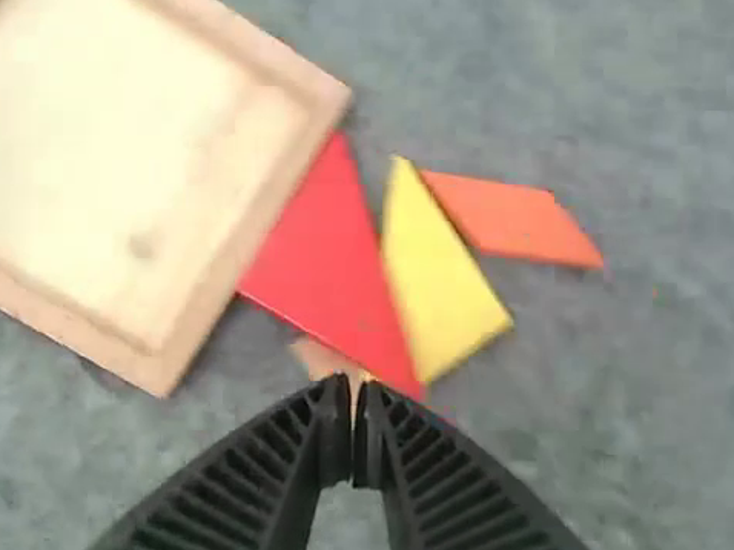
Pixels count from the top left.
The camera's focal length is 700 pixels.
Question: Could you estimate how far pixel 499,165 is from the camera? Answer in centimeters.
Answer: 26.7 cm

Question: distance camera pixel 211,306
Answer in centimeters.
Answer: 23.0 cm

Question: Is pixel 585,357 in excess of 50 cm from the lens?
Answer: No

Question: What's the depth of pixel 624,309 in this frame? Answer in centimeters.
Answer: 26.8 cm

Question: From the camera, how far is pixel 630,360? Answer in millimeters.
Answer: 265 mm

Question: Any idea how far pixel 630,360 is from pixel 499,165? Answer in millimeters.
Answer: 89 mm

